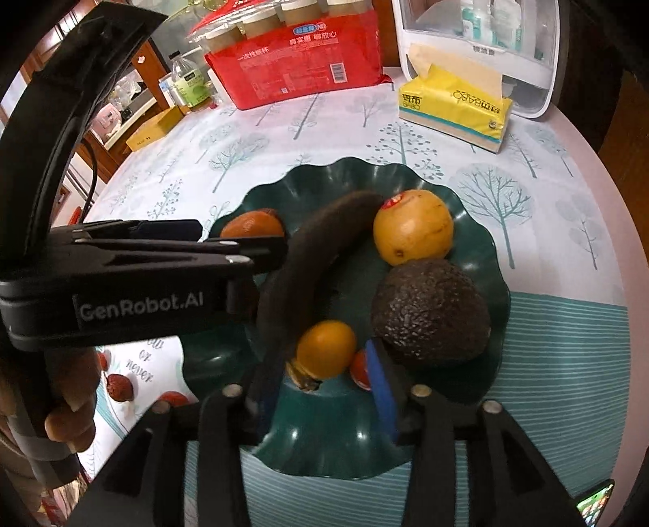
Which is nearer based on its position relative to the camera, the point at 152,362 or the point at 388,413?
the point at 388,413

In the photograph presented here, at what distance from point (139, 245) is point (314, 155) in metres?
0.234

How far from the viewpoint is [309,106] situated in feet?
1.069

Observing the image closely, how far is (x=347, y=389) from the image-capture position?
14.3 cm

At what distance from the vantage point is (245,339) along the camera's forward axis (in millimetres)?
173

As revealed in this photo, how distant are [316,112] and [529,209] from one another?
12.17 inches

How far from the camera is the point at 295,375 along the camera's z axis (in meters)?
0.144

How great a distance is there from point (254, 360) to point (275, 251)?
0.088 meters

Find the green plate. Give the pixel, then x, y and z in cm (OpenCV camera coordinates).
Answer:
[478,227], at (10.8, -3.6, 14.8)

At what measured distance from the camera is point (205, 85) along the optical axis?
418mm

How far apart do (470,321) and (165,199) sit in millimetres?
391

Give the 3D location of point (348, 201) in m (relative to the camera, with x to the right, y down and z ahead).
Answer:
(0.016, -0.055, 0.170)

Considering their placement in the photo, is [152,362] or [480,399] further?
[152,362]

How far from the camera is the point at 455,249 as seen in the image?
15.7 cm

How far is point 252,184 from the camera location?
259mm

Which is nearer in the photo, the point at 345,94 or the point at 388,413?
the point at 388,413

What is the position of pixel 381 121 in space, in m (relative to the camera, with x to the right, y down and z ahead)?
(0.072, -0.202, 0.267)

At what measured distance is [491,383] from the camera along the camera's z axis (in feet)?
0.346
